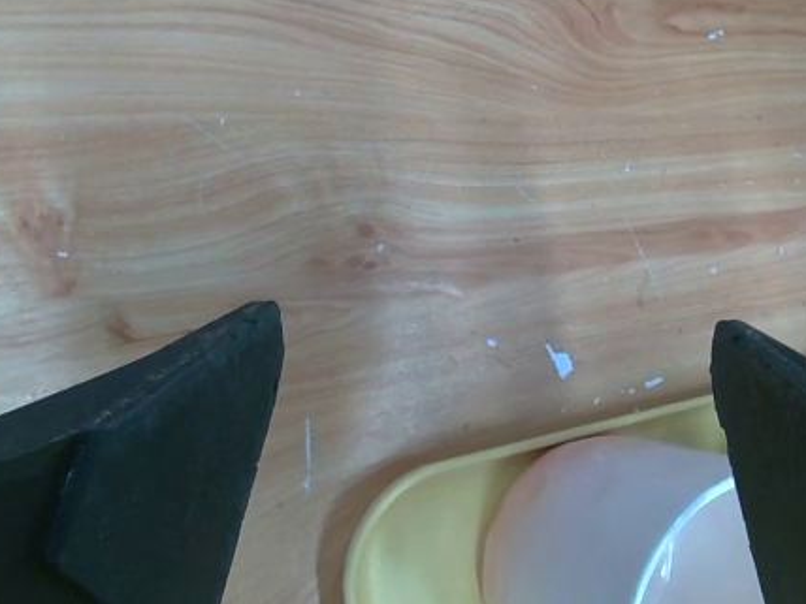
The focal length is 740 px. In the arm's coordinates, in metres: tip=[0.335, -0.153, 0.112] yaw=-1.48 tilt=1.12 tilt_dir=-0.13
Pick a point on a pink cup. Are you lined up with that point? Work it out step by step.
Pink cup: at (618, 572)
Going straight down, the gripper lands at: (369, 349)
Error right in the image ≈ 0.043 m
Error up in the image ≈ -0.054 m
Image right, in the arm's axes = (cos(yaw), sin(yaw)) = (cos(-1.48), sin(-1.48)) = (0.091, -0.996)
Image up, in the arm's axes = (-sin(yaw), cos(yaw)) = (0.996, 0.091)
Move = error right × image right + error up × image up = 0.043 × (0.091, -0.996) + (-0.054) × (0.996, 0.091) = (-0.050, -0.048) m
Goal = tip + move = (0.335, -0.153) + (-0.050, -0.048) = (0.285, -0.201) m
Length of the move = √((-0.050)² + (-0.048)²) = 0.069 m
Lined up (within 0.02 m)? 0.069 ≥ 0.02, so no
